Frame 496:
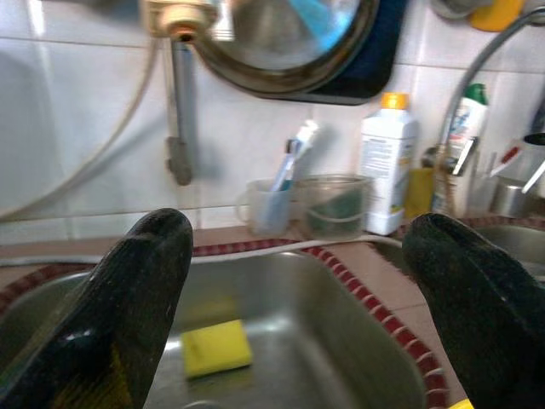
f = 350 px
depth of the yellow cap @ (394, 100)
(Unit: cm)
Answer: 52.6 cm
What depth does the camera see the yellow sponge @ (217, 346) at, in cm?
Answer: 49.6 cm
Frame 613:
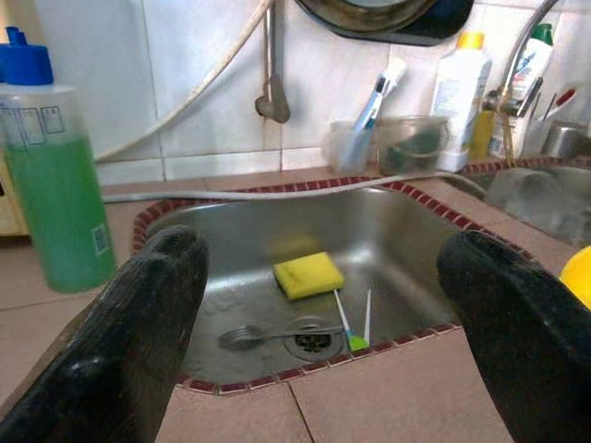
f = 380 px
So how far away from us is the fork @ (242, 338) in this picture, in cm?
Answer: 50.6 cm
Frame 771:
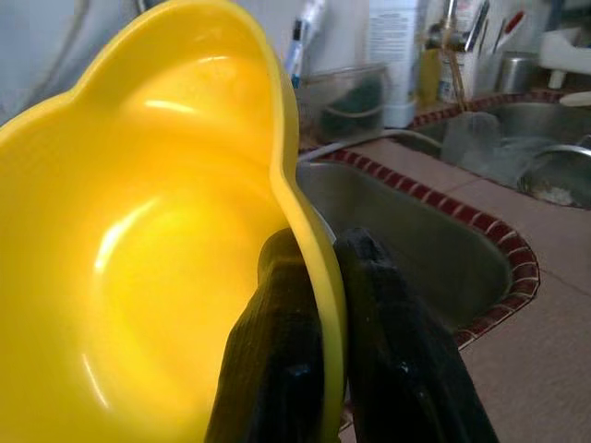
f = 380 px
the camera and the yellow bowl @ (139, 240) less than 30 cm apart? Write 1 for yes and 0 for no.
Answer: 1
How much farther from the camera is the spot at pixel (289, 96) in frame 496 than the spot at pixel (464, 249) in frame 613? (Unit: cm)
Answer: 42.8 cm
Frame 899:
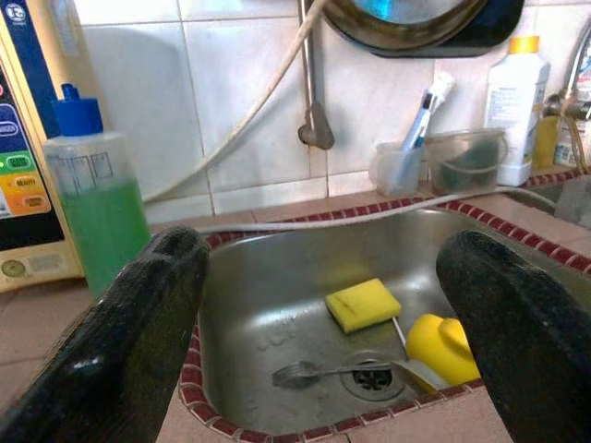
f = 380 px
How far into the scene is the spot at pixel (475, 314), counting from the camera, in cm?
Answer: 8.7 cm
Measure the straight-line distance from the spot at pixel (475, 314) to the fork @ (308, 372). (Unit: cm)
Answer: 43.6 cm
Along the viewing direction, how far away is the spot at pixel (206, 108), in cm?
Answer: 52.4 cm
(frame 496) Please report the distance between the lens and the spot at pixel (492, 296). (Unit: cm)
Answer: 6.6 cm
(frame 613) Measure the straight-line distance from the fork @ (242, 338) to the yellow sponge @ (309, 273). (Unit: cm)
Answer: 14.8 cm
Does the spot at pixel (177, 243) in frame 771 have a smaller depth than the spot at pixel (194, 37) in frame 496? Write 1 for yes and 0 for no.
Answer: 1
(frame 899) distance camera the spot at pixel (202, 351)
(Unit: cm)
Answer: 31.7 cm
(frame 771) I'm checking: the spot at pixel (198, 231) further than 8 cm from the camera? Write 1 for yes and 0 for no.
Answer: 1
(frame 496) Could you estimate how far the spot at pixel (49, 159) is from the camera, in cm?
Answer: 46.8 cm
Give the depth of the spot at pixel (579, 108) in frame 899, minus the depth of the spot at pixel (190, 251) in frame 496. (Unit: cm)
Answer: 53.2 cm
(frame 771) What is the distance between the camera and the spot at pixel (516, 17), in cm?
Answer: 65.8 cm
